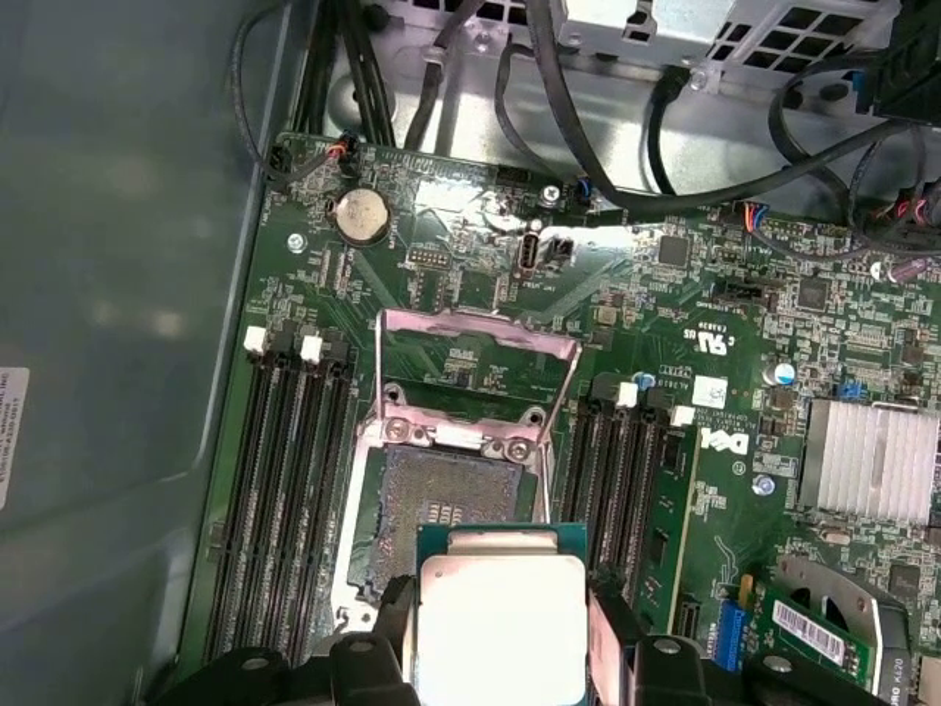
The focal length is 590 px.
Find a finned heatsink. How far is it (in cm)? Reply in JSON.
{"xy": [871, 455], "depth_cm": 22.0}
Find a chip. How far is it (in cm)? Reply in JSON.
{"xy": [674, 249], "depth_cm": 23.1}
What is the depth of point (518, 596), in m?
0.147
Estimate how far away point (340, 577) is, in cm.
22.0
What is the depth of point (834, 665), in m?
0.166
